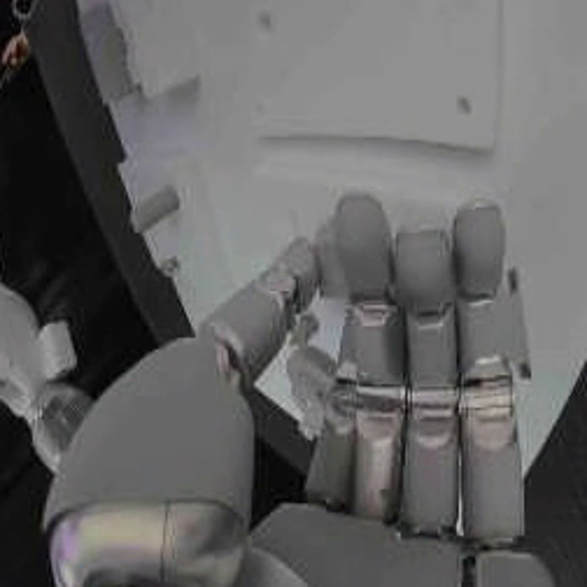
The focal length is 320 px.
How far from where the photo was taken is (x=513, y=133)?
0.078 metres

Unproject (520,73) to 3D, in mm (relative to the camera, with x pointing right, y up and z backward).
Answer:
(63, 51, -68)

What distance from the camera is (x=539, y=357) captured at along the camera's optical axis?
102 millimetres

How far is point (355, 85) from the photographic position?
3.95 inches

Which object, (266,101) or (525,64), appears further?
(266,101)

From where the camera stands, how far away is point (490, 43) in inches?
2.62

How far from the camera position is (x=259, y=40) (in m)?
0.116

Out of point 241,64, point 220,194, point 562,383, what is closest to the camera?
point 562,383

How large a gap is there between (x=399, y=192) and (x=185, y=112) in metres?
0.142

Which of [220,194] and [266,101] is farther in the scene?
[220,194]

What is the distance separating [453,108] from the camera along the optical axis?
0.271 feet

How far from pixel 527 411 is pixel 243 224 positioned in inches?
6.88

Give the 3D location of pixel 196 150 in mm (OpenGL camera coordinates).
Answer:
(-61, 74, -192)

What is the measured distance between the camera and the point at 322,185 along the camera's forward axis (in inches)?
5.05

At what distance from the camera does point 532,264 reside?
91 mm

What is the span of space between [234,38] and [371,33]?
0.232ft

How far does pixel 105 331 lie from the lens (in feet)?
3.789

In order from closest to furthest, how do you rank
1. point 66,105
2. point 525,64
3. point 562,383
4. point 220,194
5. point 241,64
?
point 525,64 < point 562,383 < point 241,64 < point 220,194 < point 66,105

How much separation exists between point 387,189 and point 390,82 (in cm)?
3.0

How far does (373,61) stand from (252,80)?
59mm

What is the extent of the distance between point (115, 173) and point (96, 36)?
0.744ft

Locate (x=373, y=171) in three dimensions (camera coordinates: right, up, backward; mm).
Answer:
(31, 39, -120)
